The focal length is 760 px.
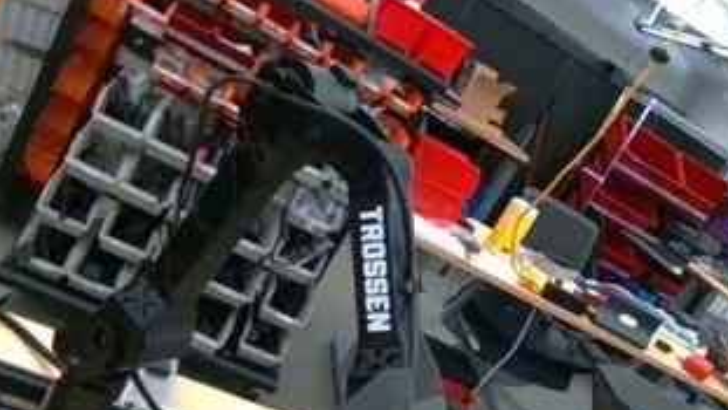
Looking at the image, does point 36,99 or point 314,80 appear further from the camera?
point 36,99

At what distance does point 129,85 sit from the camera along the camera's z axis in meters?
2.219

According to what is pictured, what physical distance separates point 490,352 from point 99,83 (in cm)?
162.7

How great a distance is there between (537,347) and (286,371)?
0.982m

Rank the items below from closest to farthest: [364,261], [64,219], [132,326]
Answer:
[364,261] → [132,326] → [64,219]

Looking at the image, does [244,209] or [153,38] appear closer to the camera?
[244,209]

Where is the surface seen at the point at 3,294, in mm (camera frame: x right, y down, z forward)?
(-1007, 256, 2201)

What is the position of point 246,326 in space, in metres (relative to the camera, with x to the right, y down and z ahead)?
(-0.360, 0.384, 2.386)

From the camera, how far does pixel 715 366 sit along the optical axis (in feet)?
9.114

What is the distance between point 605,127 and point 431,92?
112.67 inches

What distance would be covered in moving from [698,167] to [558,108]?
984mm

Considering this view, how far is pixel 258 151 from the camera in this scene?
57.9 cm

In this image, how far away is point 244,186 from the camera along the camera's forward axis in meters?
0.595

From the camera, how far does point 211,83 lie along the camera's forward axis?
221.5 centimetres

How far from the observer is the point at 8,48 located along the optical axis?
101.18 inches

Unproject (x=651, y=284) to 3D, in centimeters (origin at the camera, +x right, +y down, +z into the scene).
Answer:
(168.2, 46.4, 427.8)

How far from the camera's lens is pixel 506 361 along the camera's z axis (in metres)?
2.819

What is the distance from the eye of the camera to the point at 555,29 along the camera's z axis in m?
4.969

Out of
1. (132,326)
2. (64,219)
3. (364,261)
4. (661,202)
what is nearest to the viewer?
(364,261)

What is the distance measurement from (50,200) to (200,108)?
1.682 feet

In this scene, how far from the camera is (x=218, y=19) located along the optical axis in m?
2.189

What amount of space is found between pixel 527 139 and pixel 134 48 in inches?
125.43

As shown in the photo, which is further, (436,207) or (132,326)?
(436,207)
